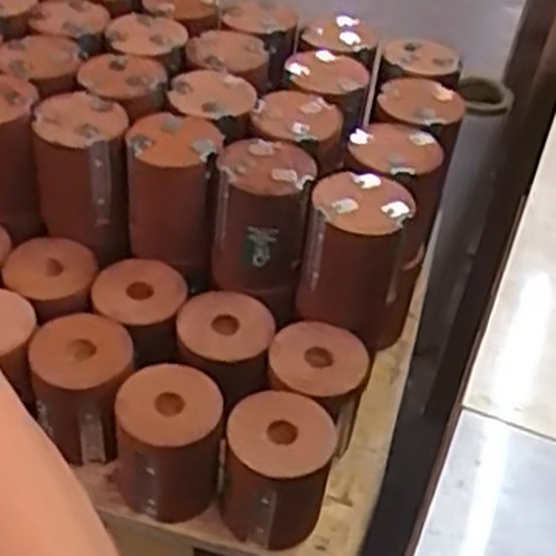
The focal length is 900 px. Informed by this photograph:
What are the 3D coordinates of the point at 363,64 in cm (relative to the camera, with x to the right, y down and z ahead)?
(7.9, -19.8, 85.4)

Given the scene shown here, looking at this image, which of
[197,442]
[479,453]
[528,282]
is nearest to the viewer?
[479,453]

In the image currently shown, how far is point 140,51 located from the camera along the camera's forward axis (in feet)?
2.79

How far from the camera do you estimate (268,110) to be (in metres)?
0.79

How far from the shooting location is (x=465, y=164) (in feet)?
4.71

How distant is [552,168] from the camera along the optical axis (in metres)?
0.65

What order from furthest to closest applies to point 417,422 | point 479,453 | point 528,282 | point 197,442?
point 417,422 → point 197,442 → point 528,282 → point 479,453

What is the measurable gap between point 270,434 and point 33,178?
31.0 cm

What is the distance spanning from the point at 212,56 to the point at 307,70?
0.09 metres

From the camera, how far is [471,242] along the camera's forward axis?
1.54 meters

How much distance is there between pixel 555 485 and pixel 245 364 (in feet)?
1.01

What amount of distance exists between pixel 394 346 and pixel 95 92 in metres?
0.37

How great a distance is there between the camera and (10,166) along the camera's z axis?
0.77 metres

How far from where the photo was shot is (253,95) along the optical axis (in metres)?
0.80

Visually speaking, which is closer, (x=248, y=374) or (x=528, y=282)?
(x=528, y=282)

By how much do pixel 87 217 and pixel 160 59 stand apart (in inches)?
6.60

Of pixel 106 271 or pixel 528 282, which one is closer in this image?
pixel 528 282

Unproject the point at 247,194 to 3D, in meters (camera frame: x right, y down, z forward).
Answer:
(-0.025, -0.066, 0.716)

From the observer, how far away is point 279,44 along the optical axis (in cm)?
88.6

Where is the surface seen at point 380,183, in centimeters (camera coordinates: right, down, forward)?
(8.0, -7.3, 71.3)

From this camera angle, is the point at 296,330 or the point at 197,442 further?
the point at 296,330

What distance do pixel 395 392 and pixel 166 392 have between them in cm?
25.7

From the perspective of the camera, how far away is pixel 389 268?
712 mm
